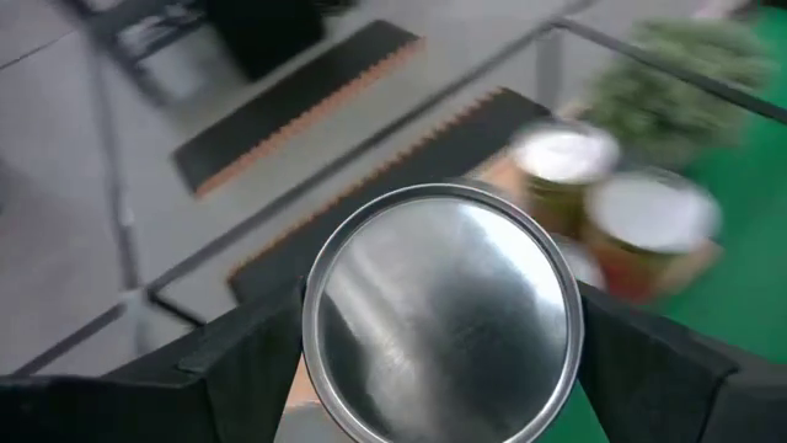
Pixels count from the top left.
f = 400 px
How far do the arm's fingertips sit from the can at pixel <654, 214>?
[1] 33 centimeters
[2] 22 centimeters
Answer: [2] 22 centimeters
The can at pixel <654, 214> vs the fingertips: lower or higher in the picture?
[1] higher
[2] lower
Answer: [1] higher
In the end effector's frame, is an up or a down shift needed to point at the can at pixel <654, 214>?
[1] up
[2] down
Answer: [2] down
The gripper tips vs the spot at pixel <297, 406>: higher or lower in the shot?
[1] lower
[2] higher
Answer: [2] higher
